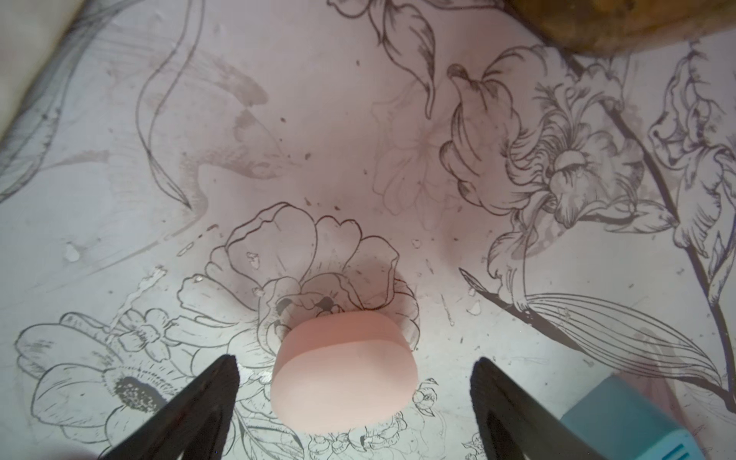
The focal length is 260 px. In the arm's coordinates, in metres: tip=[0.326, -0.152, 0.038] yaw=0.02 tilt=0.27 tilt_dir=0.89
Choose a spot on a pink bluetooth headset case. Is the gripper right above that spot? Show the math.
Pink bluetooth headset case: pixel (345, 369)
Going straight down, the gripper lands at: (354, 364)
Offset right in the picture ≈ -0.003 m
Offset up in the picture ≈ -0.001 m
Picture right, in the arm's axes = (cos(yaw), sin(yaw)) = (cos(0.02), sin(0.02)) = (1.000, 0.020)
Picture up, in the arm's axes = (-sin(yaw), cos(yaw)) = (-0.020, 1.000)
Move = offset right * picture right + offset up * picture up = -0.003 * (1.000, 0.020) + (-0.001) * (-0.020, 1.000) = (-0.003, -0.001) m
Goal = tip + move = (0.326, -0.152) + (-0.003, -0.001) = (0.323, -0.153) m
Distance to move = sqrt((-0.003)^2 + (-0.001)^2) = 0.003 m
Lined up (within 0.02 m)? 0.003 < 0.02, so yes
